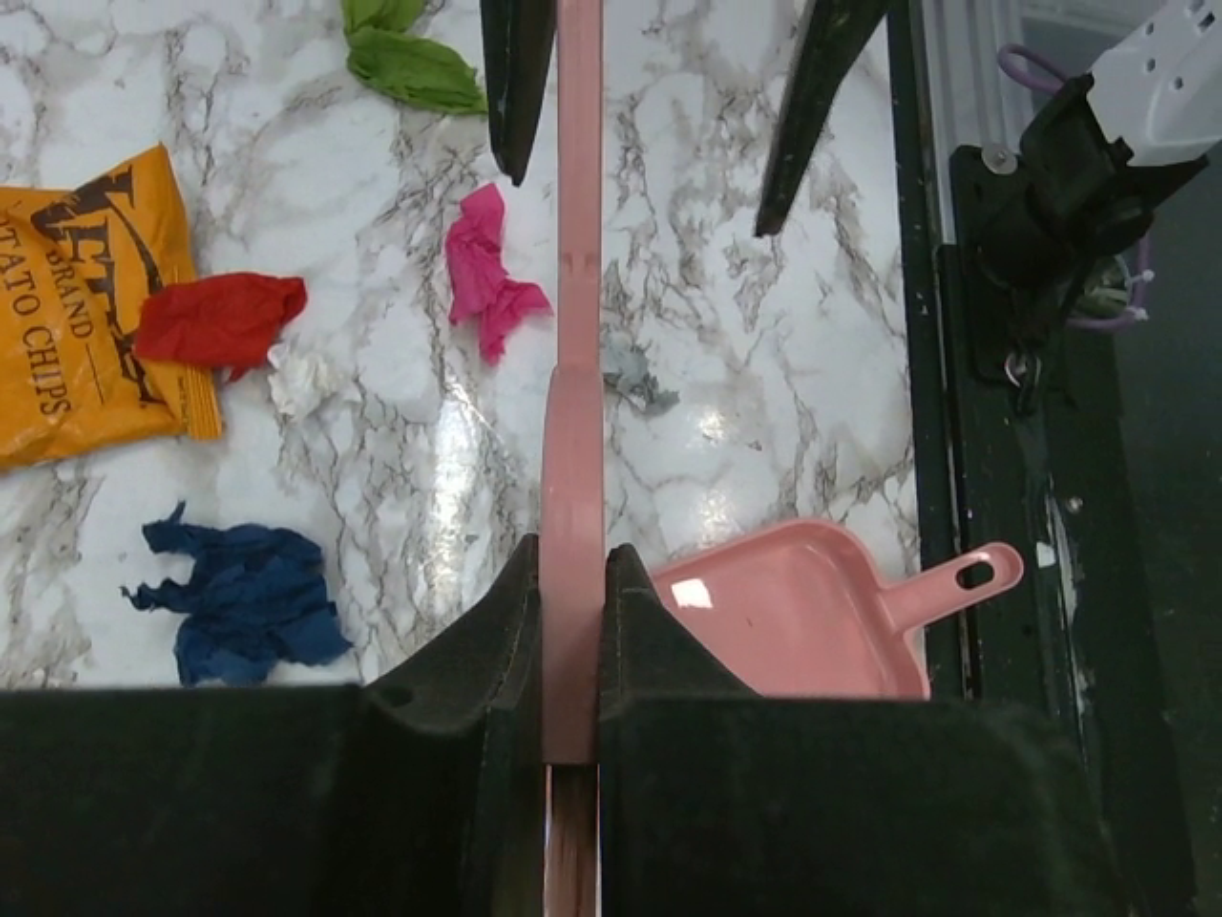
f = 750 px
Two claims: the green scrap near 417,71 is to the left of the pink dustpan near 791,602, or the green scrap near 417,71 is to the right of the pink dustpan near 791,602, from the camera's view. Which direction appears in the true claim: right or left?
Answer: left
Would the grey scrap near 625,363 have a smaller row number than the thin pink handle near 923,600 in an image array where row 0 is the top?
Answer: yes
If this image were mirrored top-to-bottom, would the thin pink handle near 923,600 then be to the right or left of the blue scrap near 256,606?
Answer: right
Which of the thin pink handle near 923,600 or the grey scrap near 625,363 leaves more empty space between itself and the top of the image?
Answer: the thin pink handle
To bring the grey scrap near 625,363 into the middle of the view after focusing on the thin pink handle near 923,600, should I tell the operator to pan right or left?
Answer: left
From the camera's view, would pushing the grey scrap near 625,363 on its right side make it slide toward the blue scrap near 256,606?
Answer: yes
